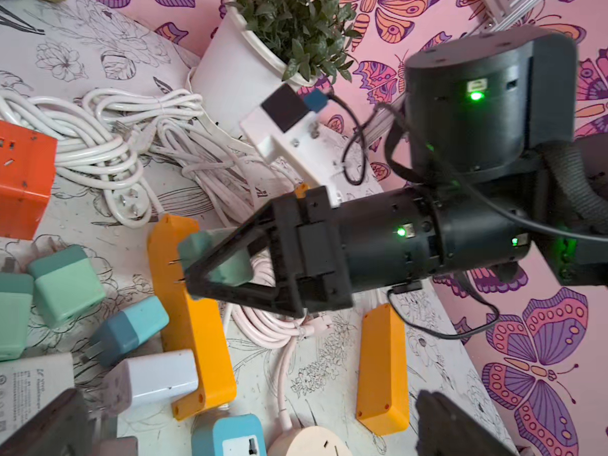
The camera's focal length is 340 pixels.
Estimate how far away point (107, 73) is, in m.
0.43
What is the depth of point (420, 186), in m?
0.20
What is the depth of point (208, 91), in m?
0.50
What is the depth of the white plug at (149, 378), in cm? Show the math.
Real size ≈ 6.6 cm
Endpoints: (102, 392), (195, 366)
Size in the image = √((195 - 102)² + (392 - 366)²) = 97 px
Depth = focal length · real size / size in the image = 340 · 6.6 / 97 = 23.1 cm
